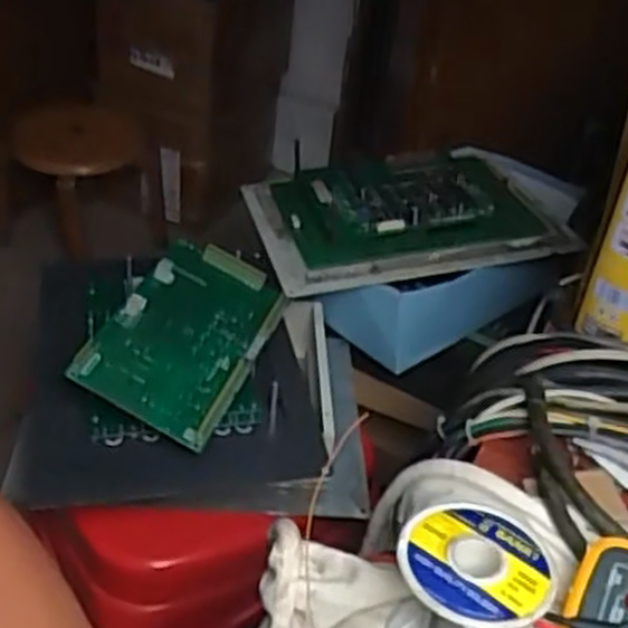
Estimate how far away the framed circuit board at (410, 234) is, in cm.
90.7
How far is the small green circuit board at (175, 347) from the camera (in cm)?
72.3
